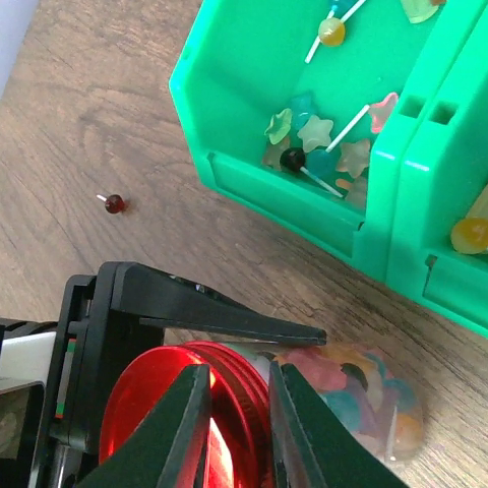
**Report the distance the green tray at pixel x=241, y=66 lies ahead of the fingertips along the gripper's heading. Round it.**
Approx. 0.15 meters.

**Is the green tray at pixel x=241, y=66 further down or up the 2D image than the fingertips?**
Up.

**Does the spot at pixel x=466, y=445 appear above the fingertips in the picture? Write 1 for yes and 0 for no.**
0.

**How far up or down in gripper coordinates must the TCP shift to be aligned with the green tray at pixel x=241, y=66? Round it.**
0.07 meters up.

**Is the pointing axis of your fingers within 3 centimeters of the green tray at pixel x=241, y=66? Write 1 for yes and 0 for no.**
0

